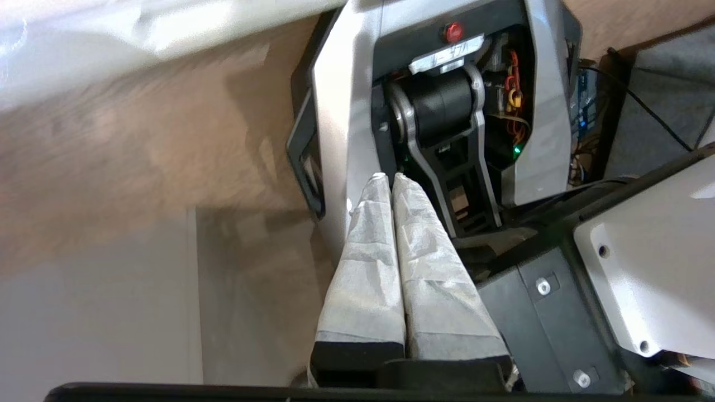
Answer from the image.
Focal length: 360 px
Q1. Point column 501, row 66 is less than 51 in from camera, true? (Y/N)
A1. Y

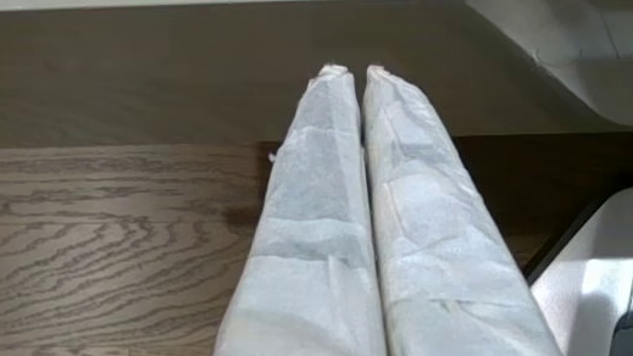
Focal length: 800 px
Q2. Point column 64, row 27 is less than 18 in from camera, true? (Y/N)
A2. Y

